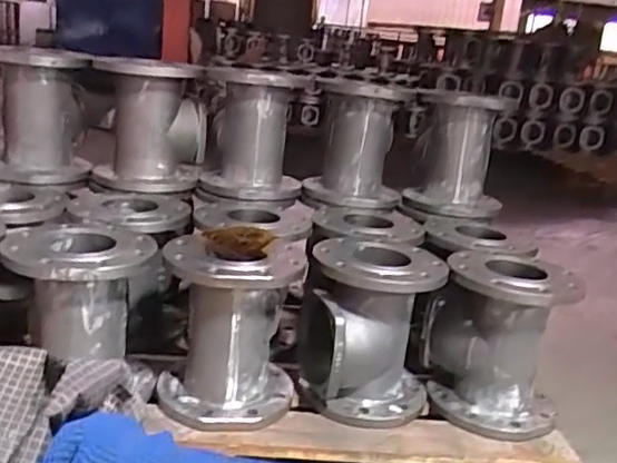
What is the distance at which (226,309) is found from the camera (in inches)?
39.12

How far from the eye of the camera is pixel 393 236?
1.16m

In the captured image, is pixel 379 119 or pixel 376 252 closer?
pixel 376 252

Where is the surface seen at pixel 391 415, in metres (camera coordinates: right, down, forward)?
(0.129, 0.287, 1.028)

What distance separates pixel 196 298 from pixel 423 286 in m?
0.34

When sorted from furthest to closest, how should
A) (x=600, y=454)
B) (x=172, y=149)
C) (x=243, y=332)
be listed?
1. (x=172, y=149)
2. (x=600, y=454)
3. (x=243, y=332)

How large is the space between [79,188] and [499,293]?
0.83 meters

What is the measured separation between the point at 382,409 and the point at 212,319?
11.89 inches

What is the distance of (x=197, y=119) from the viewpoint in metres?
1.32

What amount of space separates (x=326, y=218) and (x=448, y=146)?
1.038ft

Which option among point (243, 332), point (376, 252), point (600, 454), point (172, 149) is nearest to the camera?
point (243, 332)

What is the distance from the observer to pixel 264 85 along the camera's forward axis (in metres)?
1.28

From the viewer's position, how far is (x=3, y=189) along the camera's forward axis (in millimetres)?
1261

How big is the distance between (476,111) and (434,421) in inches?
23.30

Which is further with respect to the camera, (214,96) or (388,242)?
(214,96)

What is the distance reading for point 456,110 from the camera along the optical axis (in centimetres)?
127.6

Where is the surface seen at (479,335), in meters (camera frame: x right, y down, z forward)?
(0.271, 0.165, 1.048)

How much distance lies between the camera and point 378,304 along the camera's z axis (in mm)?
1003

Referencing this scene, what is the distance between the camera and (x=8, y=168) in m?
1.30

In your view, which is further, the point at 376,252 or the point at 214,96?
the point at 214,96

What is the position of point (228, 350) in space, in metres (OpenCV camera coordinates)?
(-0.124, 0.184, 1.024)

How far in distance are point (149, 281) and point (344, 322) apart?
43.1cm

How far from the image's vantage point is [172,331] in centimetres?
125.1
